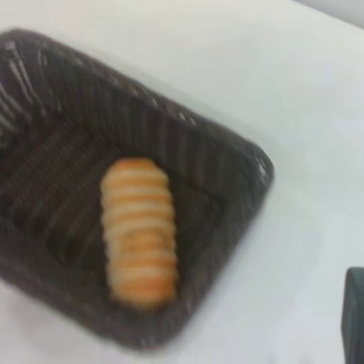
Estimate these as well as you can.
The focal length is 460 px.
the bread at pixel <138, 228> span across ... 0.063 metres
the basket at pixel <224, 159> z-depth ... 0.412 metres
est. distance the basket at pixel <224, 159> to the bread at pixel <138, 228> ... 0.096 metres
